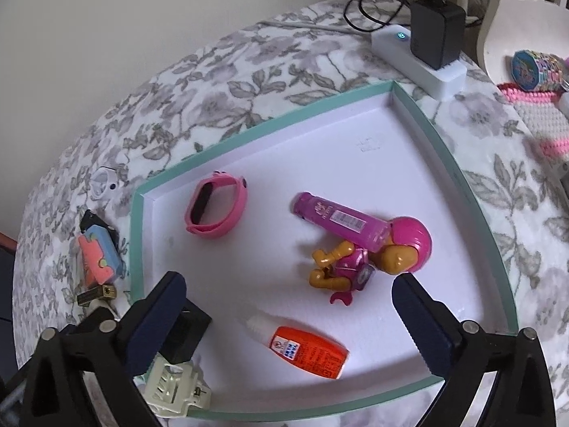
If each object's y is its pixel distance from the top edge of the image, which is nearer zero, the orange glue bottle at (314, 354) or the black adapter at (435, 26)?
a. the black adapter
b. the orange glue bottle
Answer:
a
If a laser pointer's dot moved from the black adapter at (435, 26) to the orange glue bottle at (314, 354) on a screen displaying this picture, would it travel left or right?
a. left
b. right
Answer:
a
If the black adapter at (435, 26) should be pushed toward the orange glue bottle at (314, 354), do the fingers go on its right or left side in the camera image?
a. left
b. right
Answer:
b
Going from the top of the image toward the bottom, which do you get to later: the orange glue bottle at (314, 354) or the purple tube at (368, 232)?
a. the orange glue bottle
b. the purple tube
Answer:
a
